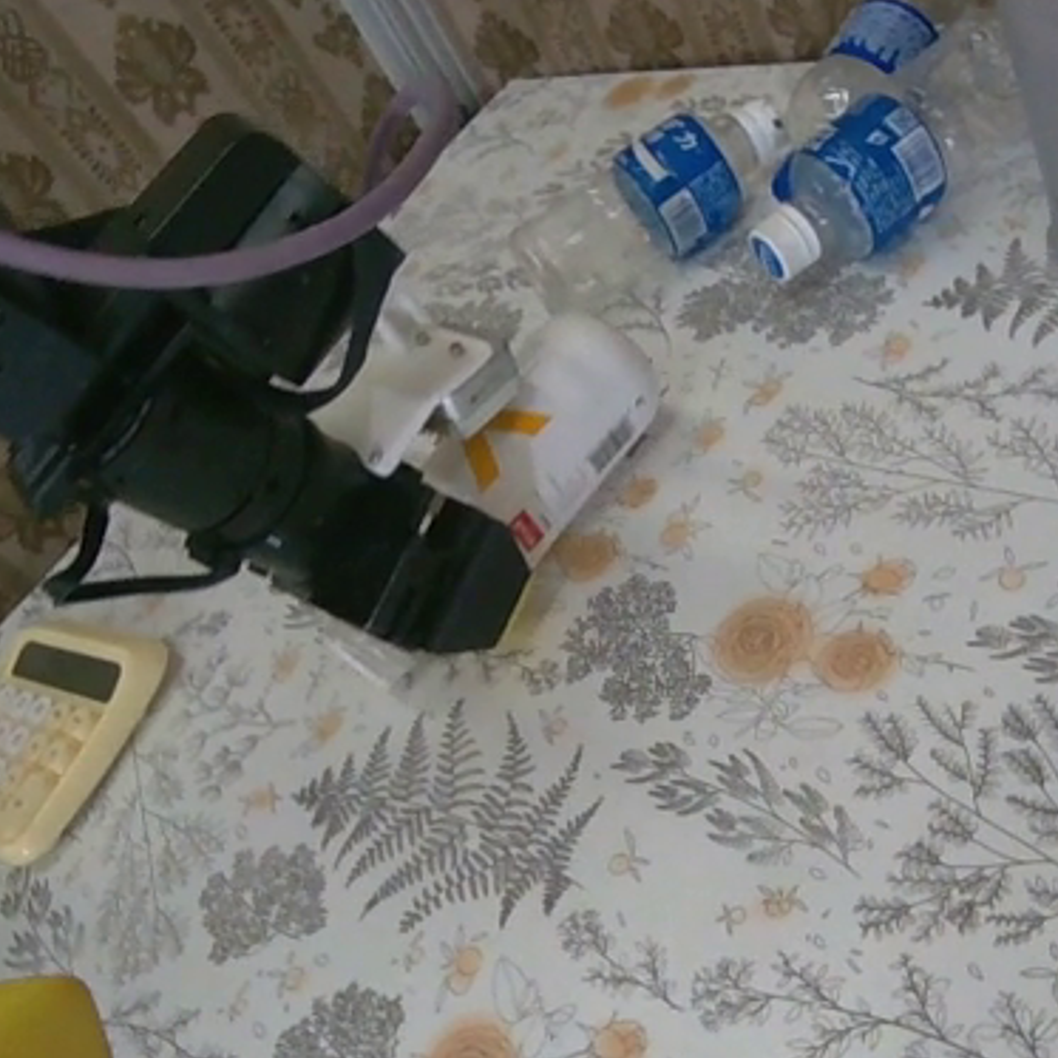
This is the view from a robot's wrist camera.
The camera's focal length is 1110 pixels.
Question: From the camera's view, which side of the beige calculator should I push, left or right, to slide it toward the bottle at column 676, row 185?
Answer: left

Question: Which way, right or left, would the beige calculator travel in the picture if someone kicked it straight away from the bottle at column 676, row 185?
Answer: left

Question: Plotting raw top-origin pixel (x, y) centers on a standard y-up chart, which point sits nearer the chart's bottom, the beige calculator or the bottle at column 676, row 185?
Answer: the bottle

